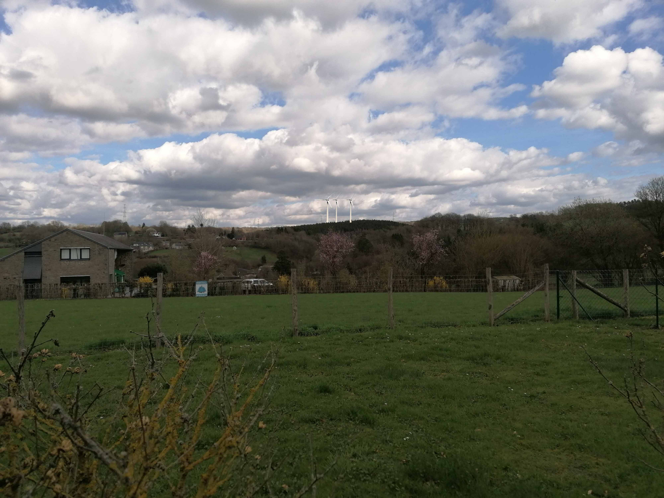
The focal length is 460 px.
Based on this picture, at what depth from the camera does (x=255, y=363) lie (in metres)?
8.18

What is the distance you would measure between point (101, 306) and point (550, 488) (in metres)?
25.3

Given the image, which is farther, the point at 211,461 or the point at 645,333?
the point at 645,333

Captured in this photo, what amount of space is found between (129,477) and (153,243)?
254 feet

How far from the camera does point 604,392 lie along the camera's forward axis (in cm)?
671

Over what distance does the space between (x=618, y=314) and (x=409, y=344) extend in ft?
25.4

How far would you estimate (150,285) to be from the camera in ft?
104

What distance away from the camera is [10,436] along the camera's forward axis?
1.68 meters

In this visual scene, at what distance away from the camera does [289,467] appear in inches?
175

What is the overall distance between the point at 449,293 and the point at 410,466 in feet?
78.3

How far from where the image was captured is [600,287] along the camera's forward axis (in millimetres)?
14359

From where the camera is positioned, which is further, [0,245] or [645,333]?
[0,245]

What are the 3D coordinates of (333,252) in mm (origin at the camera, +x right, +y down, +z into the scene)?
(194, 410, 56812)

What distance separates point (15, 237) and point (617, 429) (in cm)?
7776

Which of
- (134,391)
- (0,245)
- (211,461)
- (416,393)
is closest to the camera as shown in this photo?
(134,391)

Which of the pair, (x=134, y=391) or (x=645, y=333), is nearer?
(x=134, y=391)

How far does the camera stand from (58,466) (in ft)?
6.03

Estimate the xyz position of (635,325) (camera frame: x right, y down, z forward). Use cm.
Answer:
(818, 207, 1228)

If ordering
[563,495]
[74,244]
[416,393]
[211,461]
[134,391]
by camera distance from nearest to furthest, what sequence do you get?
[134,391] → [563,495] → [211,461] → [416,393] → [74,244]

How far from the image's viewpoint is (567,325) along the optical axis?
11.9 meters

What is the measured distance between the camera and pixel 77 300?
28.6 metres

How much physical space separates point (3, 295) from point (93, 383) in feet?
108

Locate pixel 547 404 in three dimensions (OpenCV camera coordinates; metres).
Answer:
(2.99, 2.15, 6.30)
